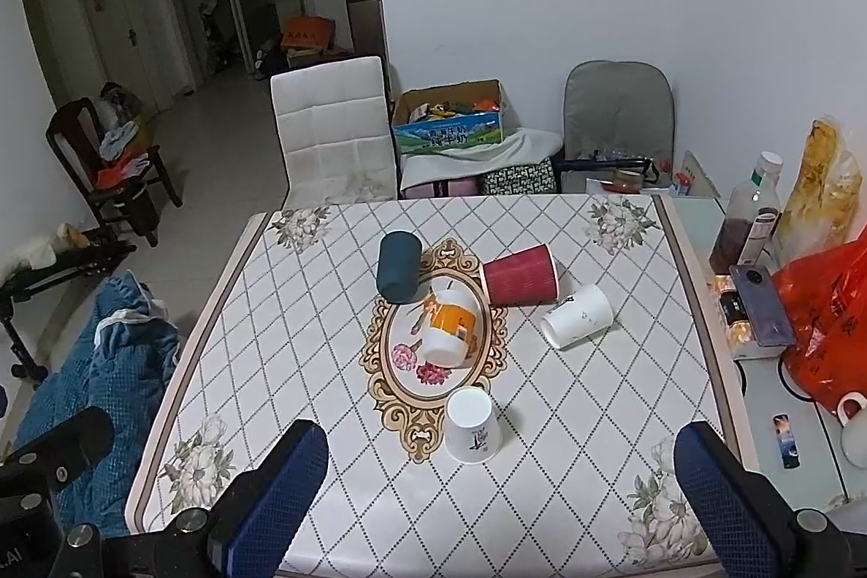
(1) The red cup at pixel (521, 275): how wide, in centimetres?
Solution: About 10.6cm across.
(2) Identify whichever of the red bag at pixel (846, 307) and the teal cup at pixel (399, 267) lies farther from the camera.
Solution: The teal cup, by depth.
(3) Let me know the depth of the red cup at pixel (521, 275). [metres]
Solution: The camera is 0.660m from the red cup at pixel (521, 275).
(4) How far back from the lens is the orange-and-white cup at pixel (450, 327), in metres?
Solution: It's about 0.599m away.
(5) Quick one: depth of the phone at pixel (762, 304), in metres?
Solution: The depth is 0.609m.
